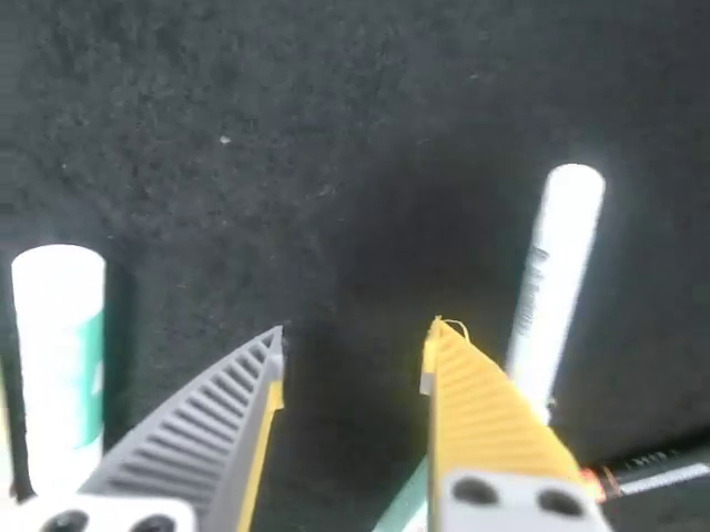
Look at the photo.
1. which one is more distant point (142, 458) or the pencil at (656, 473)
Reply in plain English.
Between point (142, 458) and the pencil at (656, 473), the object deeper in the scene is the pencil at (656, 473).
2. Quick one: point (57, 315) nearer the lens than point (597, 371)? True or false?
true
3. Which sits in front relative to the camera, the white pen at (560, 277) or point (508, 410)? Reply in plain English.
Between the white pen at (560, 277) and point (508, 410), the one that comes first in depth is point (508, 410).
4. In three-dimensional space, how far apart are the pencil at (656, 473) and the white pen at (560, 277)? A rough figure will do. Reply in plain English.
A string stretched from the pencil at (656, 473) to the white pen at (560, 277) would measure 3 inches.
5. Between point (190, 432) and point (93, 436), which is further from where the shot was taken? Reply in plain English.
When point (93, 436) and point (190, 432) are compared by camera distance, the farther is point (93, 436).
6. Depth of point (444, 442) from the viewer? A rough figure will do. Reply in plain English.
In camera coordinates, point (444, 442) has a depth of 3 inches.
7. Not the pixel distance, the real one: how far is point (444, 442) from point (93, 436)? A rough figure will do. Reply in plain English.
Measured in 3D, the distance from point (444, 442) to point (93, 436) is 5 inches.
